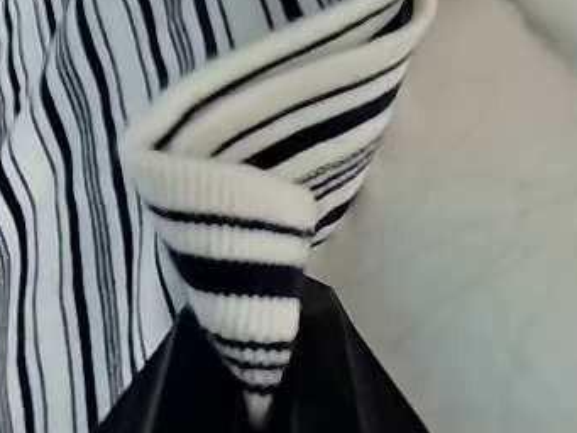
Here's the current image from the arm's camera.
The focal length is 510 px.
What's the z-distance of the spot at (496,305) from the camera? 89 millimetres
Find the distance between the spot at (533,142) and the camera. 105 millimetres
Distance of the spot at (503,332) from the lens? 87 millimetres
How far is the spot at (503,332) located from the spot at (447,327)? 10 millimetres
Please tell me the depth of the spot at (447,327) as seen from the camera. 86 millimetres
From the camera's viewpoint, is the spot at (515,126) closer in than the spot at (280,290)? No
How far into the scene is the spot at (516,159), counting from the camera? 104 millimetres
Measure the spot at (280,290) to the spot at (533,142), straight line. 69 millimetres
